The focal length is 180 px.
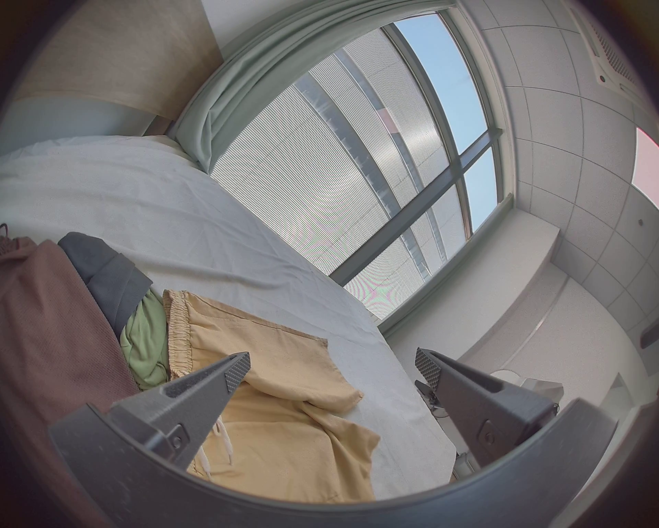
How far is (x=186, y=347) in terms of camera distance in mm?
172

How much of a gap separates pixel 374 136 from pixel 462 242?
1.906 metres

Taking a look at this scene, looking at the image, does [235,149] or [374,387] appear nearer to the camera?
[374,387]

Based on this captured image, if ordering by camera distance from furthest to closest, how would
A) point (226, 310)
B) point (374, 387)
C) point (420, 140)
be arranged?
point (420, 140), point (374, 387), point (226, 310)

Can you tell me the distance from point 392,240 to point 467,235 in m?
1.493

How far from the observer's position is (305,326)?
1.825 ft

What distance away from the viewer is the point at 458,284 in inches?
74.60

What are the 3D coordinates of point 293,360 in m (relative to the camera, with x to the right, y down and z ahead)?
(-0.083, 0.221, 0.375)

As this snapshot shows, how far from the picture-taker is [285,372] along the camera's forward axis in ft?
1.056

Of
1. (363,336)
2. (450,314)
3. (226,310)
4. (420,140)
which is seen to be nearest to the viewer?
(226,310)

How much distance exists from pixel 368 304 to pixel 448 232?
1.281m

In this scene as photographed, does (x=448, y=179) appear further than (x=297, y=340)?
Yes

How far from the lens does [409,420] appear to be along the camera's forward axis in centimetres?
54.9

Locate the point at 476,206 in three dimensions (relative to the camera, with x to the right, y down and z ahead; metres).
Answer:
(1.931, -0.758, 1.847)

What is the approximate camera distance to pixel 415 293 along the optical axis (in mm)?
2048

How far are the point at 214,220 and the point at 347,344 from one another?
0.704 metres

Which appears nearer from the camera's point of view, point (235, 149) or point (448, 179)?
point (235, 149)

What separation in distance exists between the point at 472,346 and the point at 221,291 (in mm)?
2326

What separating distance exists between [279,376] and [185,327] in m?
0.196

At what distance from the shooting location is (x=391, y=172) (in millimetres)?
1288

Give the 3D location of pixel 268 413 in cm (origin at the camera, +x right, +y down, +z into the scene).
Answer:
(-9.5, 23.3, 22.0)

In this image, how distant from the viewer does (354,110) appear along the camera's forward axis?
3.047 ft

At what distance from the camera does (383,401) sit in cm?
54.5
